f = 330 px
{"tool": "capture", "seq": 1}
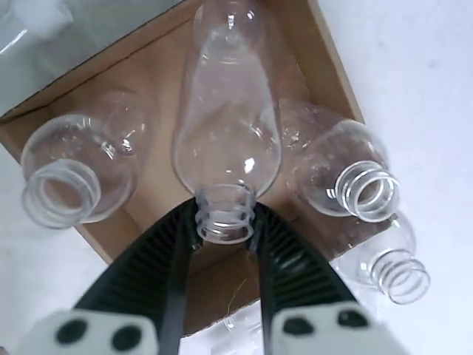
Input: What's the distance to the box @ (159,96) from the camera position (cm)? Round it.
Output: Somewhere near 20 centimetres.
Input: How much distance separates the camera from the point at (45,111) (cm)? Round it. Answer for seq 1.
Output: Maybe 18 centimetres.
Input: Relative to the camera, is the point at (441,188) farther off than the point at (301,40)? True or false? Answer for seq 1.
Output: true
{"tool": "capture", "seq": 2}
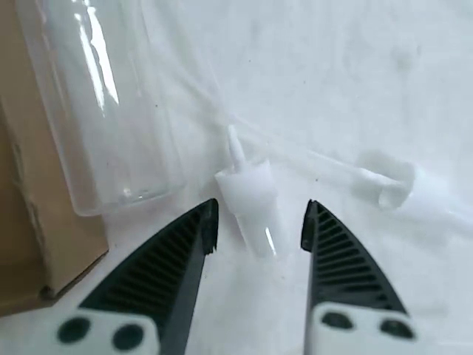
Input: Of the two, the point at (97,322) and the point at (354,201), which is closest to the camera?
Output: The point at (97,322) sits closer.
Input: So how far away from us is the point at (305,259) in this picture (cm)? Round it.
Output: Estimated at 16 centimetres.
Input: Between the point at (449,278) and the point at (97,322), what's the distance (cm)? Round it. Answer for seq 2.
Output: Looks like 16 centimetres.
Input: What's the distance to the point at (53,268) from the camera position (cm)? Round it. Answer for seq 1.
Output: Depth: 23 centimetres.
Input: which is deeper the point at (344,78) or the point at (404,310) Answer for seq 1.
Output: The point at (404,310), it's more distant.
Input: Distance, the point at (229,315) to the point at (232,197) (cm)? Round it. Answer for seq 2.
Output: About 6 centimetres.
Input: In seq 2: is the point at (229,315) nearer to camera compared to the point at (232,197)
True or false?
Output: false
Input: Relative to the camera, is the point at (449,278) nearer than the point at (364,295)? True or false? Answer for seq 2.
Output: false
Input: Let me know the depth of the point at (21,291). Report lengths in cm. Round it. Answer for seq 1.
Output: Somewhere near 23 centimetres.
